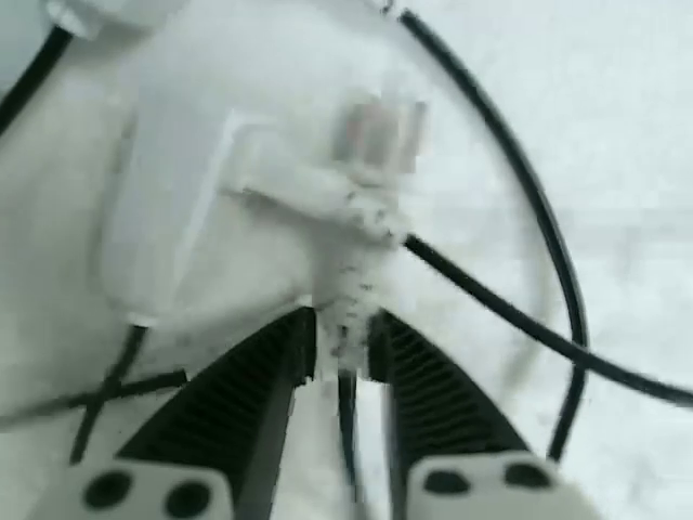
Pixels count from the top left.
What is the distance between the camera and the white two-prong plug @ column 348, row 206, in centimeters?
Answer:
11.2
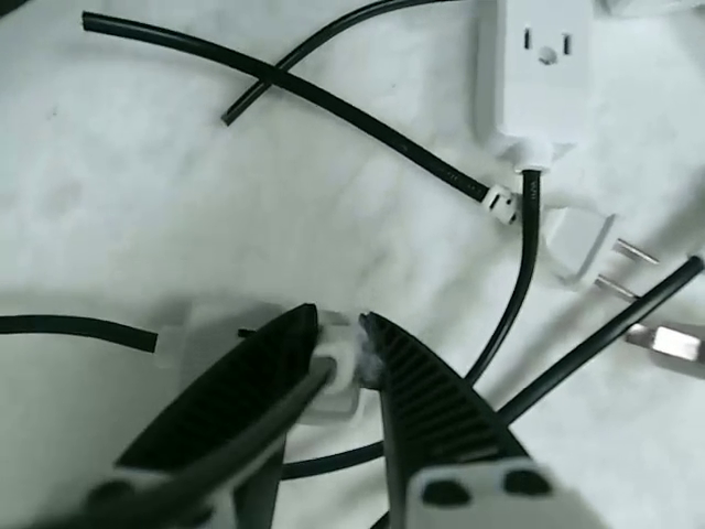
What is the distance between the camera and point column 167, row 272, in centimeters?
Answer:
13.2
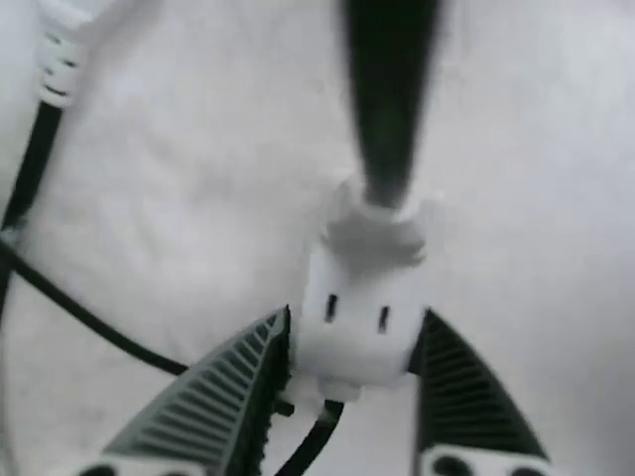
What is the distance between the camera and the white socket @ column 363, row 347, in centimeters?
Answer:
11.0
